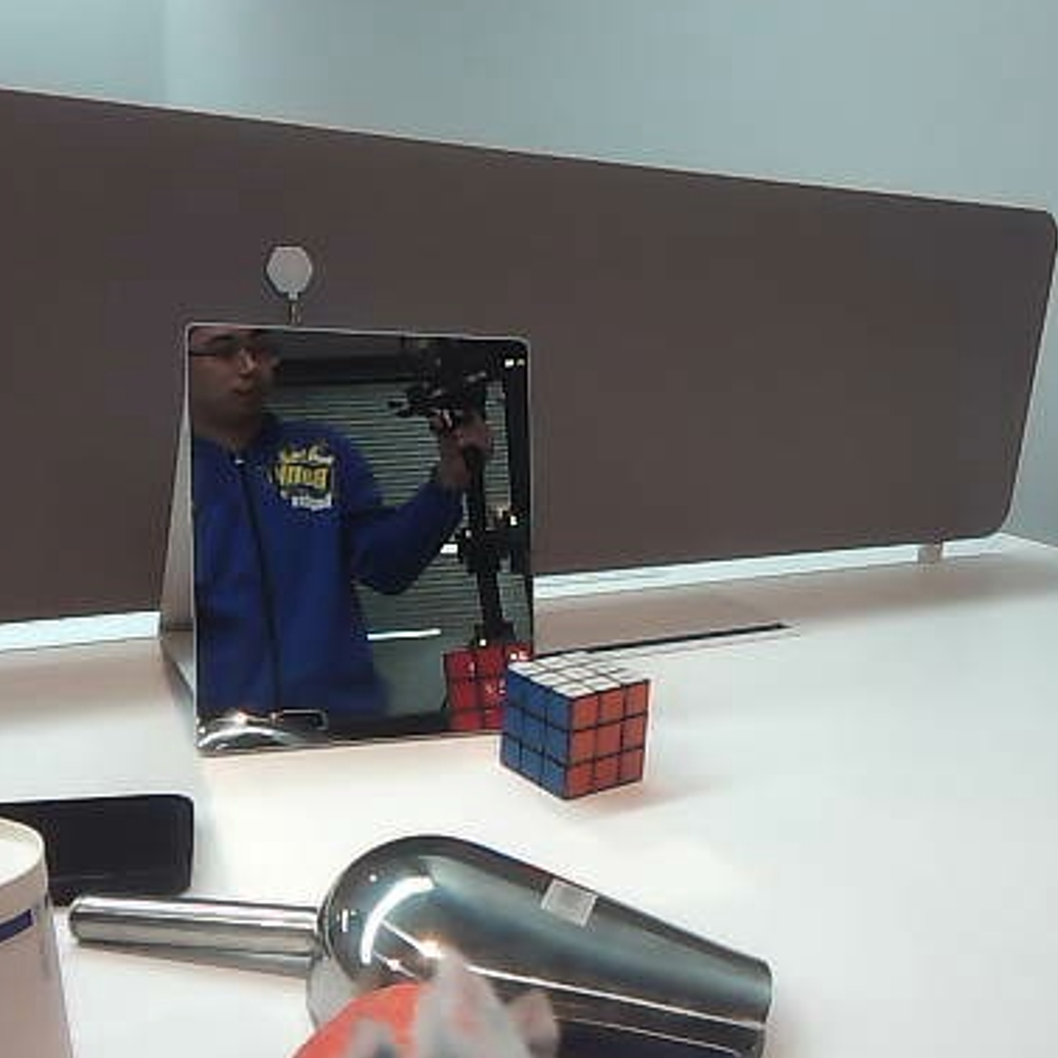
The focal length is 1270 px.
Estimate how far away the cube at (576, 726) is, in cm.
68.7
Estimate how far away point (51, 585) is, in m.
0.815
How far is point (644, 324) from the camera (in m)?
1.013
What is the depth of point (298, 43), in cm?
360.3
